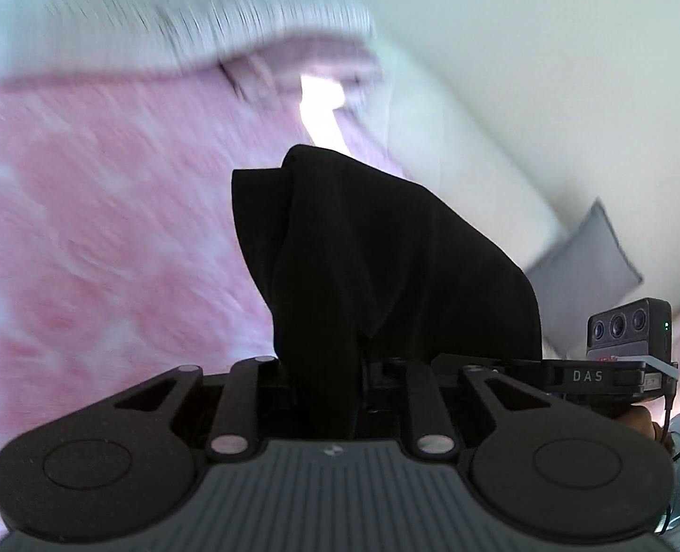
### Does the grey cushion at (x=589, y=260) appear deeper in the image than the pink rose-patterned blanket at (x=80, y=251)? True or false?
True

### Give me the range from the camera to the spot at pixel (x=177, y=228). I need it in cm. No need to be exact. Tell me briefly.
Relative to the camera, the spot at pixel (x=177, y=228) sits at a depth of 42 centimeters.

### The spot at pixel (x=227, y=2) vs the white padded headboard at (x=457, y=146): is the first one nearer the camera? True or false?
True

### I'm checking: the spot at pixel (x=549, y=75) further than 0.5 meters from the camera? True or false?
True

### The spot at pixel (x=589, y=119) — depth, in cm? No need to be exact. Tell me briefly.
The distance between the lens and the spot at pixel (x=589, y=119) is 77 centimeters.

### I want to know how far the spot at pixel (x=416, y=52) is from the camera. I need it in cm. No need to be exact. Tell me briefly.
Relative to the camera, the spot at pixel (x=416, y=52) sits at a depth of 90 centimeters.

